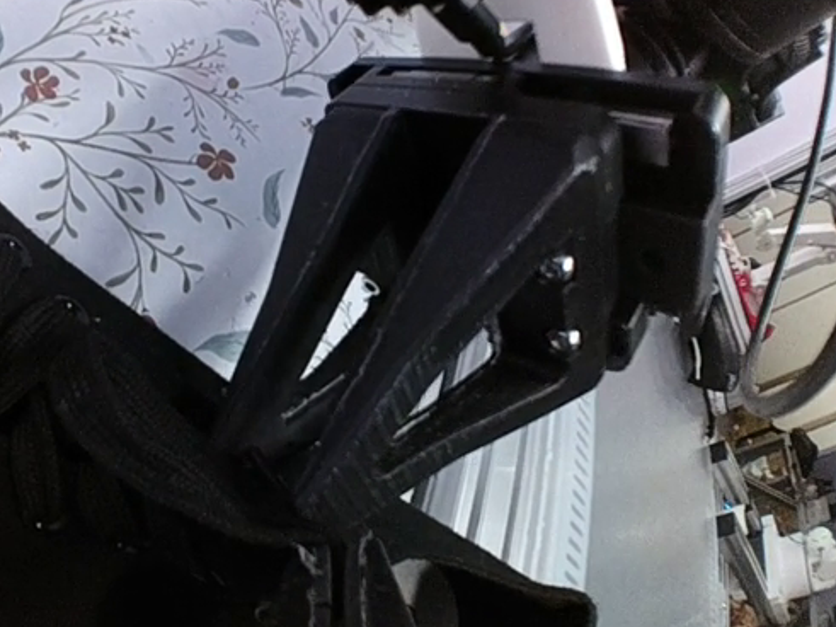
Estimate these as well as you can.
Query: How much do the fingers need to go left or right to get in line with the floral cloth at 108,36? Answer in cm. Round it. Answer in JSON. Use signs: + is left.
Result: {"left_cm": 9}
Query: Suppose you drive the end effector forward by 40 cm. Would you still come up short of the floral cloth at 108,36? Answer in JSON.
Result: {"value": false}
